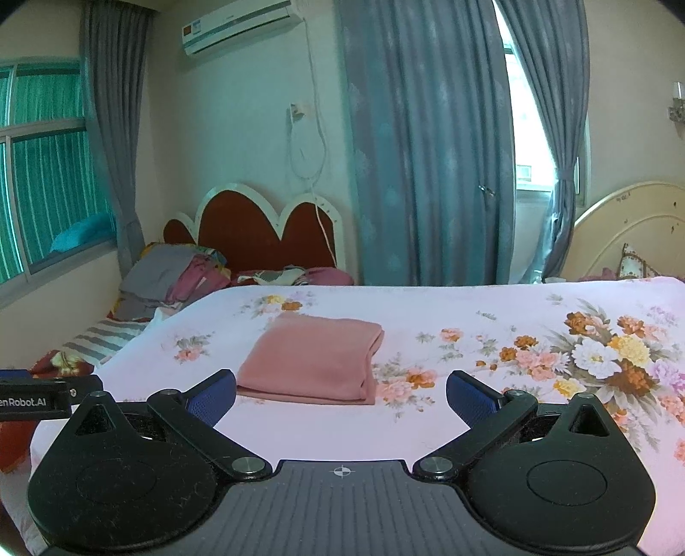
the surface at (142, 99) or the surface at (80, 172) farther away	The surface at (80, 172)
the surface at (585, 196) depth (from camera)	4.4 feet
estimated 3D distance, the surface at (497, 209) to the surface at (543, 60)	3.0 feet
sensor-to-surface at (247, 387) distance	1.6 feet
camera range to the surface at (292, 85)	5.1 feet
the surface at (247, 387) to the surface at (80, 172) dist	11.7 feet
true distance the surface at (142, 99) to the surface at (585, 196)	10.1 feet
